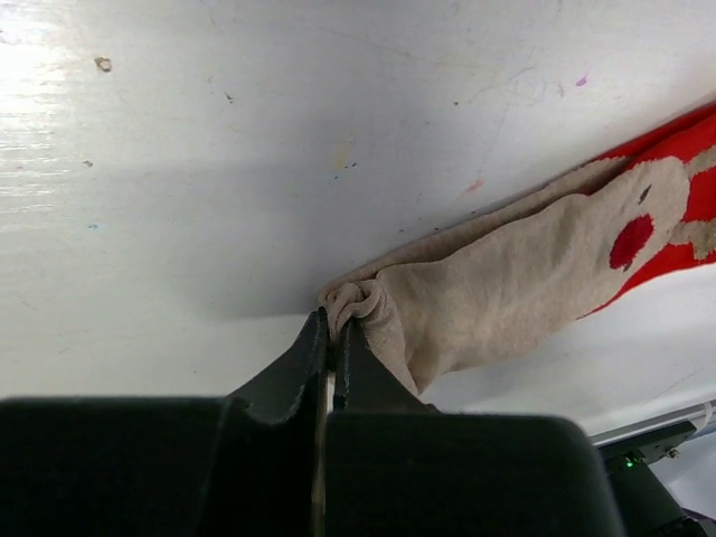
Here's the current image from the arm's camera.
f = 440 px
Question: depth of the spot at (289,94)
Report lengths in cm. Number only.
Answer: 10.2

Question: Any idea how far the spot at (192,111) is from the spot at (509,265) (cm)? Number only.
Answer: 11.8

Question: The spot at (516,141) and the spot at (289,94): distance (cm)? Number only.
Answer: 7.1

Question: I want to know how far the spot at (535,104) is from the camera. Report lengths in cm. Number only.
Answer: 12.6

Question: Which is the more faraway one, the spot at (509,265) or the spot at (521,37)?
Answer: spot at (509,265)

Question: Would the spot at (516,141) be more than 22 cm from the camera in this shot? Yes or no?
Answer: no

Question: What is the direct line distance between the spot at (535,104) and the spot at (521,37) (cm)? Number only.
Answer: 2.1

